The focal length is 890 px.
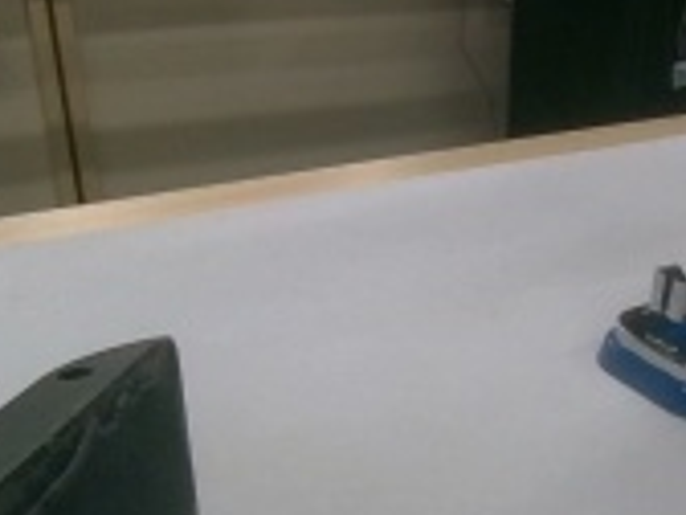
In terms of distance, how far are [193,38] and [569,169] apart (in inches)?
41.56

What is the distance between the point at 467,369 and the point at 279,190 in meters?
0.212

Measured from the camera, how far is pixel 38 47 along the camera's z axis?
138.0 cm

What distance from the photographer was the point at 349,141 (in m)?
1.630

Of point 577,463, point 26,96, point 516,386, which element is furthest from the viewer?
point 26,96

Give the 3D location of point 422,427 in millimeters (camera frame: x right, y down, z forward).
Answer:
(26, 54, 282)

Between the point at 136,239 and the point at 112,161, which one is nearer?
the point at 136,239

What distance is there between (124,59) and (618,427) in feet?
4.189

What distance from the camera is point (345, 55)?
157.2 cm

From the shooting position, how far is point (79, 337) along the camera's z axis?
1.122ft

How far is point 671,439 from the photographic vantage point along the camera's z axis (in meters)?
0.268

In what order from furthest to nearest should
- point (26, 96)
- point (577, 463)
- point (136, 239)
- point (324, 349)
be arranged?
point (26, 96), point (136, 239), point (324, 349), point (577, 463)

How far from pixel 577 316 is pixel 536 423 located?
79 millimetres

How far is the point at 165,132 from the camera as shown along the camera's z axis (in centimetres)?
150.1

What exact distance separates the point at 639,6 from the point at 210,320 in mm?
1161

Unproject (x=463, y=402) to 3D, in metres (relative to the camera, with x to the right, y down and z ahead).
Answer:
(0.041, 0.049, 0.294)

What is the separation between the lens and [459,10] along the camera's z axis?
5.333ft

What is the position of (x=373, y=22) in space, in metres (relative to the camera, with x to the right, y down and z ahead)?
(0.061, -0.402, 1.569)

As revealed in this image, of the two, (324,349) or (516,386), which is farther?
(324,349)

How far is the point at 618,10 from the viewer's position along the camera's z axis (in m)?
1.342

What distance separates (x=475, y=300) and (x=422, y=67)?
133.1 cm

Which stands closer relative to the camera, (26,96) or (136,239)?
(136,239)

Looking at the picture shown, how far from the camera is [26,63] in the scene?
138.1 cm
